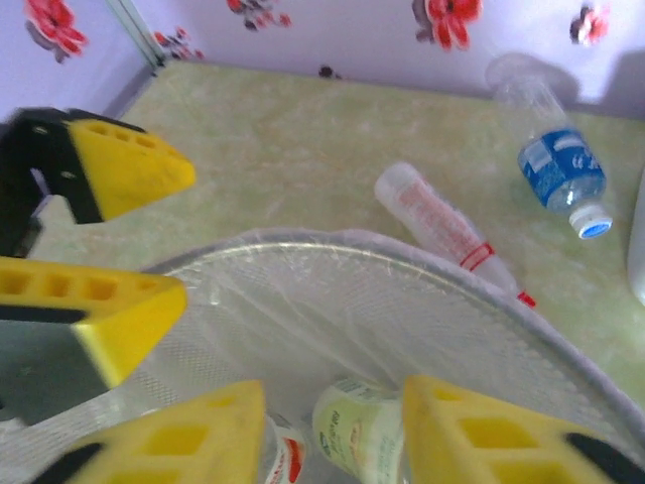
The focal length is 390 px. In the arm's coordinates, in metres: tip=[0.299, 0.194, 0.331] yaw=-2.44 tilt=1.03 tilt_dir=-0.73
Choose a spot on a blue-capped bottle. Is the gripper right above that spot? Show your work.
Blue-capped bottle: pixel (560, 168)
Spot straight below the gripper: (414, 471)
Error right in the image ≈ 0.185 m
Error up in the image ≈ 0.255 m
Image right, in the arm's axes = (cos(yaw), sin(yaw)) = (cos(-2.44), sin(-2.44)) = (-0.764, -0.645)
Image up, in the arm's axes = (-sin(yaw), cos(yaw)) = (0.645, -0.764)
Move = error right × image right + error up × image up = 0.185 × (-0.764, -0.645) + 0.255 × (0.645, -0.764) = (0.023, -0.314) m
Target = tip + move = (0.299, 0.194) + (0.023, -0.314) = (0.322, -0.120) m
Distance to move = √(0.023² + (-0.314)²) = 0.315 m
Lined up (within 0.02 m)? 0.315 ≥ 0.02, so no
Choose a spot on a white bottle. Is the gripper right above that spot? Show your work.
White bottle: pixel (439, 227)
Spot straight below the gripper: (414, 471)
Error right in the image ≈ 0.058 m
Error up in the image ≈ 0.211 m
Image right, in the arm's axes = (cos(yaw), sin(yaw)) = (cos(-2.44), sin(-2.44)) = (-0.764, -0.645)
Image up, in the arm's axes = (-sin(yaw), cos(yaw)) = (0.645, -0.764)
Move = error right × image right + error up × image up = 0.058 × (-0.764, -0.645) + 0.211 × (0.645, -0.764) = (0.092, -0.199) m
Target = tip + move = (0.299, 0.194) + (0.092, -0.199) = (0.391, -0.005) m
Distance to move = √(0.092² + (-0.199)²) = 0.219 m
Lined up (within 0.02 m)? 0.219 ≥ 0.02, so no
